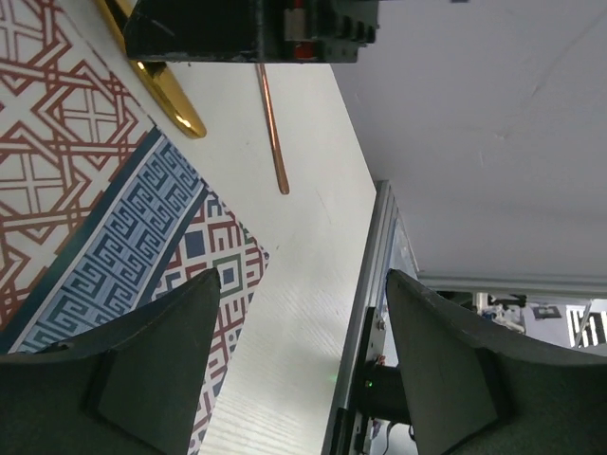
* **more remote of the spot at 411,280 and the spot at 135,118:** the spot at 135,118
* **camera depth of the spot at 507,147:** 491mm
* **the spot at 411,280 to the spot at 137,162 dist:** 135mm
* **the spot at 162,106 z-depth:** 190mm
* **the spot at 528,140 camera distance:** 475mm
